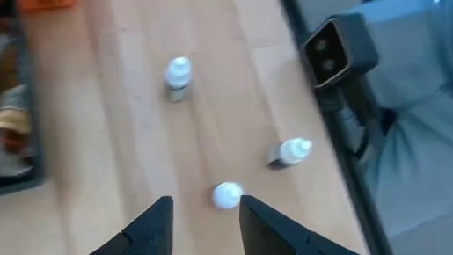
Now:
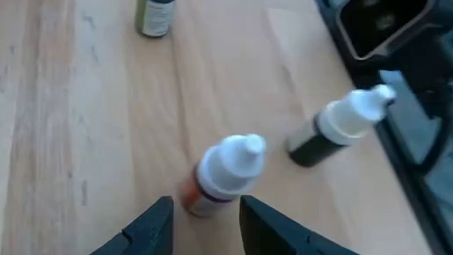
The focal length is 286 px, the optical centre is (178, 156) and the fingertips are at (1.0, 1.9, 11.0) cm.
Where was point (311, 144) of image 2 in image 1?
[276, 163]
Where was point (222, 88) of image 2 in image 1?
[223, 125]
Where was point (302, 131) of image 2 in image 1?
[274, 150]
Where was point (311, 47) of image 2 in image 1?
[285, 73]
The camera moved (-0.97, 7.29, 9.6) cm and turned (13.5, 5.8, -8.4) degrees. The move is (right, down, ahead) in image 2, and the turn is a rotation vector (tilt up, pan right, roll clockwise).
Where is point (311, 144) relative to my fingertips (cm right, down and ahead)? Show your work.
Same point in image 1: (276, 163)
Lens distortion: small
Corrected for the turn = (276, 163) rotated by (-13.5, -5.8, 8.4) degrees = (241, 243)
Disparity in y = 243 - 144 = 99 px
Pixels from centre = 243 - 156 = 87 px
Depth = (focal length * move down - pixels from centre * move ahead) / disparity = (286 * 7.29 - 87 * 9.6) / 99 = (2084.94 - 835.2) / 99 = 1249.74 / 99 = 12.6 cm
Right of the camera = (x - centre x) * depth / focal length = (311 - 178) * 12.6 / 286 = 5.9 cm
Down from the camera = (y - centre y) * depth / focal length = (144 - 156) * 12.6 / 286 = -0.5 cm
From the fingertips = (right, down, depth) - fingertips = (5.9, -0.5, 12.6) - (1.0, 1.9, 11.0) = (4.9, -2.4, 1.6) cm
Between the fingers? no
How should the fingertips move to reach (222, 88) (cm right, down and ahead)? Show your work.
Same point in image 1: (223, 125)
Lens distortion: small
Corrected for the turn = (223, 125) rotated by (-13.5, -5.8, 8.4) degrees = (193, 197)
Disparity in y = 197 - 88 = 109 px
Pixels from centre = 197 - 156 = 41 px
Depth = (focal length * move down - pixels from centre * move ahead) / disparity = (286 * 7.29 - 41 * 9.6) / 109 = (2084.94 - 393.6) / 109 = 1691.34 / 109 = 15.5 cm
Right of the camera = (x - centre x) * depth / focal length = (222 - 178) * 15.5 / 286 = 2.4 cm
Down from the camera = (y - centre y) * depth / focal length = (88 - 156) * 15.5 / 286 = -3.7 cm
From the fingertips = (right, down, depth) - fingertips = (2.4, -3.7, 15.5) - (1.0, 1.9, 11.0) = (1.4, -5.6, 4.5) cm
Between the fingers? no
